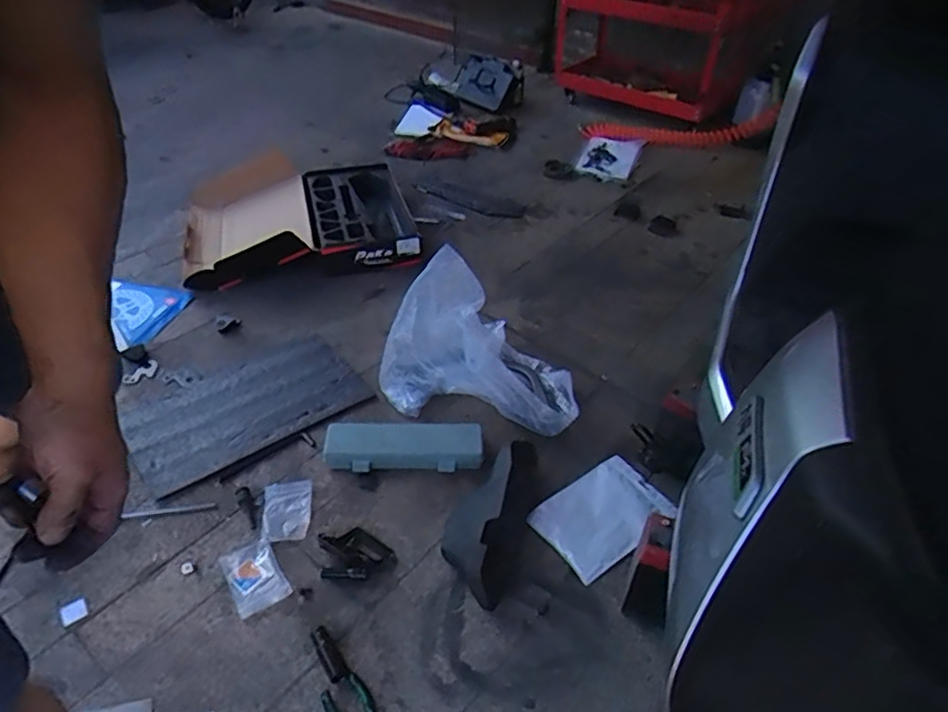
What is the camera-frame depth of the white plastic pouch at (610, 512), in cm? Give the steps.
Edges: (557, 552), (643, 478)
Physical size across the view ≈ 19.9 cm
Apparent size = sqrt((643 - 557)^2 + (552 - 478)^2) = 113 px
Focal length ≈ 620 px
Distance from the camera = focal length * physical size / apparent size = 620 * 19.9 / 113 = 109.2 cm
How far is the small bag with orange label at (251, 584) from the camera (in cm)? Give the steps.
Edges: (238, 548), (269, 608)
Physical size across the view ≈ 10.4 cm
Apparent size = sqrt((269 - 238)^2 + (608 - 548)^2) = 68 px
Distance from the camera = focal length * physical size / apparent size = 620 * 10.4 / 68 = 94.8 cm
